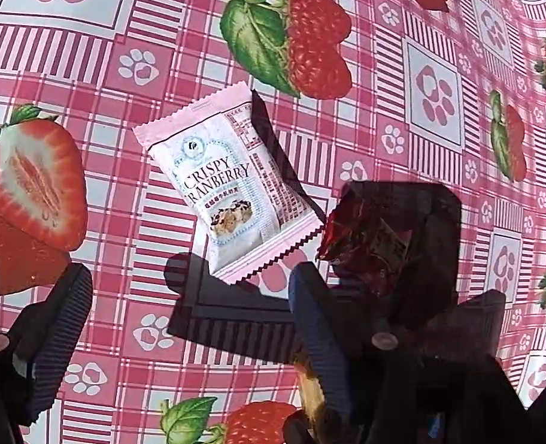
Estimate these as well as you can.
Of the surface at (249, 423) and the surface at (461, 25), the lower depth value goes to the surface at (249, 423).
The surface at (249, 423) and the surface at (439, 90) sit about 10.1 inches from each other.
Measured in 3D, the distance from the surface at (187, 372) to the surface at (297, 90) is 6.1 inches.
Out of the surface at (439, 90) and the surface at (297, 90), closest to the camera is the surface at (297, 90).
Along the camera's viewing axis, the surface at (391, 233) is 7.2 inches out.
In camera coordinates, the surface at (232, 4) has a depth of 6.8 inches.
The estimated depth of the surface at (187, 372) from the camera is 6.5 inches.
